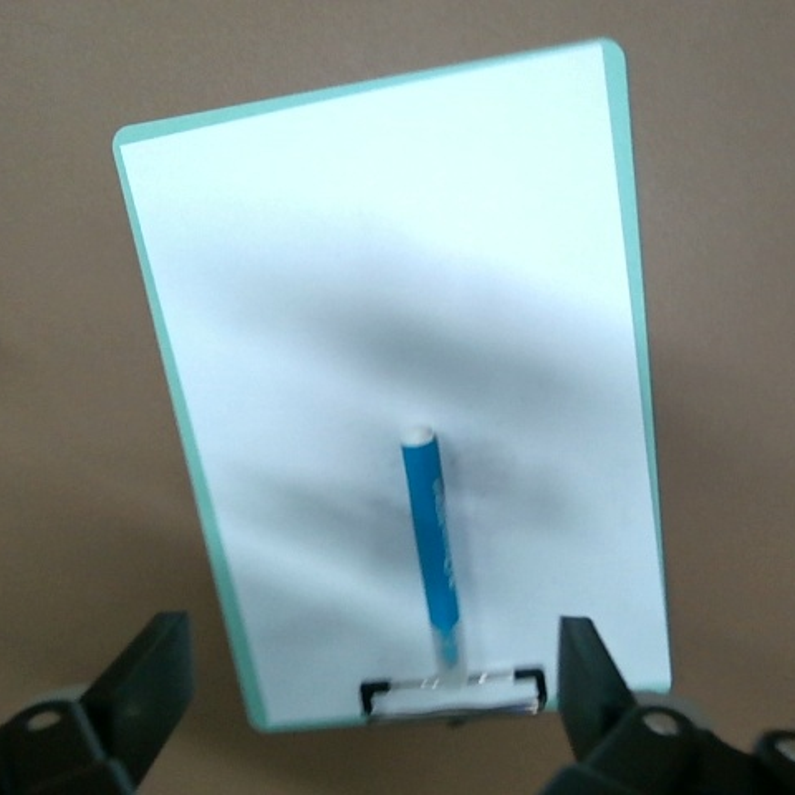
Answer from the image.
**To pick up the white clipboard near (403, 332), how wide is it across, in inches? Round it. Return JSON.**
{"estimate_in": 9}

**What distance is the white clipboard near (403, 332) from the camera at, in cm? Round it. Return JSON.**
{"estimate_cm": 29}

